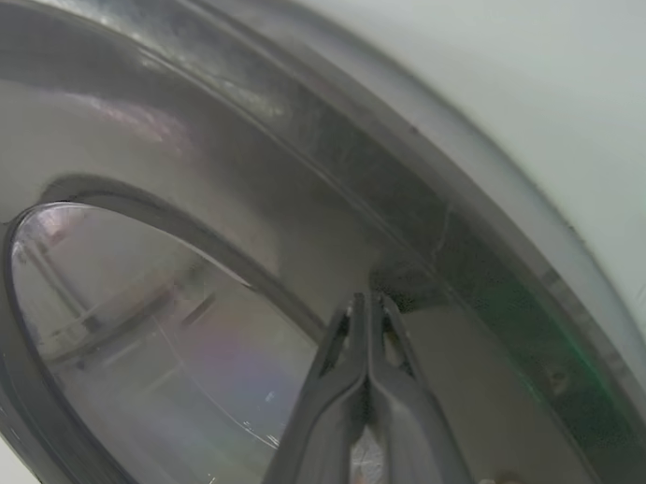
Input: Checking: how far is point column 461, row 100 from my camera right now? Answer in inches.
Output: 3.3 in.
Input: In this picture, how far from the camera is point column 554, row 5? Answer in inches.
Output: The camera is 2.9 in from point column 554, row 5.
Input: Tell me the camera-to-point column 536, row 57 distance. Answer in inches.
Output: 3.1 in or so.
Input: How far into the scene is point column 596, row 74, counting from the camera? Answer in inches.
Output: It's 2.9 in away.
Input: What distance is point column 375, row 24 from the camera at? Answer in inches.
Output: Maybe 3.5 in.
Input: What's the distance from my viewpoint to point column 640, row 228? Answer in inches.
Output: 3.2 in, roughly.
